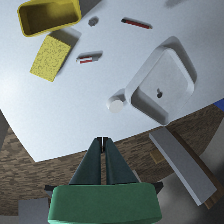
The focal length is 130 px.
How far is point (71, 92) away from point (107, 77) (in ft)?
0.330

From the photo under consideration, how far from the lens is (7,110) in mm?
273

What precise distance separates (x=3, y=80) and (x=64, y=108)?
0.182 meters

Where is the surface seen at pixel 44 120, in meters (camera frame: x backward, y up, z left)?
(-0.333, -0.025, 0.191)

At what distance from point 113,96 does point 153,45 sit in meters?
0.188

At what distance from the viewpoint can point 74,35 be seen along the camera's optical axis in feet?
0.806

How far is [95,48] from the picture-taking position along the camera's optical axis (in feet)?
0.919

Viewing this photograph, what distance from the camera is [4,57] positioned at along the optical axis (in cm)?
20.4

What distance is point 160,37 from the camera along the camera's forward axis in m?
0.316

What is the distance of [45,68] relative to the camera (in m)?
0.239

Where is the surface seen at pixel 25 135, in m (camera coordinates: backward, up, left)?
(-0.333, -0.072, 0.266)

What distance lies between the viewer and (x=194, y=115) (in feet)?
7.660

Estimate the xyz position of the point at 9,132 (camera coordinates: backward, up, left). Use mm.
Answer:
(-1153, -236, 1175)

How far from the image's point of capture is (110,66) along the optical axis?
1.050 feet

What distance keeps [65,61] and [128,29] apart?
0.573 ft

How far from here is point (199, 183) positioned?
1.217m
